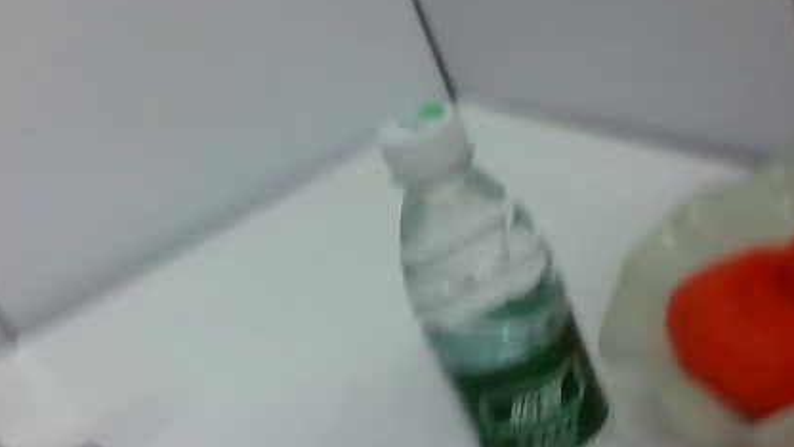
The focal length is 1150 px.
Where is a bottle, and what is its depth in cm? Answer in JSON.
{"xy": [487, 295], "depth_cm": 42.9}
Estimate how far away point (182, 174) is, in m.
0.884
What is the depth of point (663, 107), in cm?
71.8
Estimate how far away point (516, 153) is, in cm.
82.3
